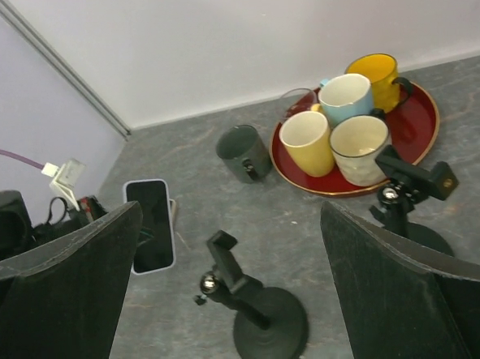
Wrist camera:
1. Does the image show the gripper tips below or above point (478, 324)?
Above
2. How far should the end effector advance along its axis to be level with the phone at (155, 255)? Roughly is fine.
Roughly 15 cm
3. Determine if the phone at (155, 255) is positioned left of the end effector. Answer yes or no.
Yes
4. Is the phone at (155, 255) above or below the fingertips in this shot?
Below
